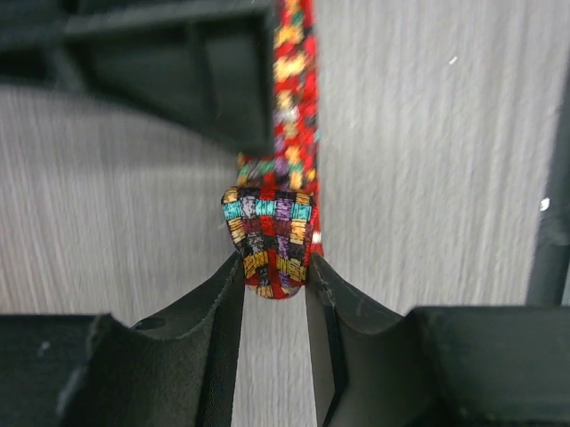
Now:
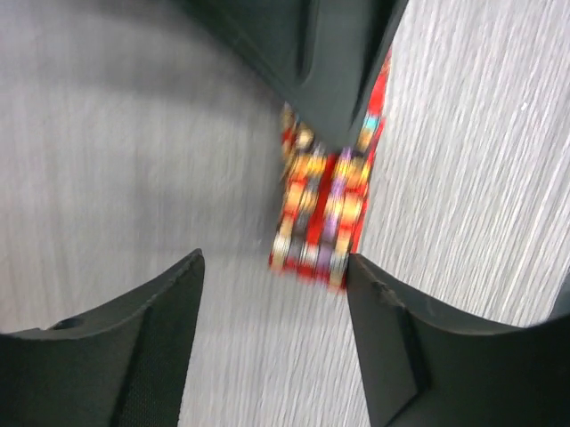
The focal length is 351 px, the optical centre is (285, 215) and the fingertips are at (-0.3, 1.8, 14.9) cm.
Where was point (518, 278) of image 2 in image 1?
[489, 234]
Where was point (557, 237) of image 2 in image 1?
[518, 185]
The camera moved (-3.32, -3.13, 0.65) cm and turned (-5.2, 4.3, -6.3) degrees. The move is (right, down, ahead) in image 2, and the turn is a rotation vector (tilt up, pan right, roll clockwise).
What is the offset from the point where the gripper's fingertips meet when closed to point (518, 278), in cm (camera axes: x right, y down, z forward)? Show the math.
Match in image 1: (489, 234)
Lens distortion: small
With the camera's turn undone = (489, 234) rotated by (5.2, -4.3, 6.3) degrees = (453, 222)
Shift in x = 453 - 518 = -65 px
Pixels from centre = 453 - 285 = 168 px
Depth = (focal length * move right - pixels from centre * move ahead) / shift = (351 * (-3.32) - 168 * 0.65) / (-65) = (-1165.32 - 109.2) / (-65) = -1274.52 / (-65) = 19.6 cm
Right of the camera: about 13.2 cm
Down from the camera: about 3.6 cm
From the fingertips = (right, down, depth) - fingertips = (13.2, 3.6, 19.6) - (-0.3, 1.8, 14.9) = (13.5, 1.8, 4.7) cm
Between the fingers? no
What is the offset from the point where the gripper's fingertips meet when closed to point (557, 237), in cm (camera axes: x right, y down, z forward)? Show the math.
Match in image 1: (518, 185)
Lens distortion: small
With the camera's turn undone = (518, 185) rotated by (5.2, -4.3, 6.3) degrees = (487, 178)
Shift in x = 487 - 557 = -70 px
Pixels from centre = 487 - 285 = 202 px
Depth = (focal length * move right - pixels from centre * move ahead) / shift = (351 * (-3.32) - 202 * 0.65) / (-70) = (-1165.32 - 131.3) / (-70) = -1296.62 / (-70) = 18.5 cm
Right of the camera: about 14.5 cm
Down from the camera: about 1.2 cm
From the fingertips = (right, down, depth) - fingertips = (14.5, 1.2, 18.5) - (-0.3, 1.8, 14.9) = (14.8, -0.6, 3.6) cm
Between the fingers? no
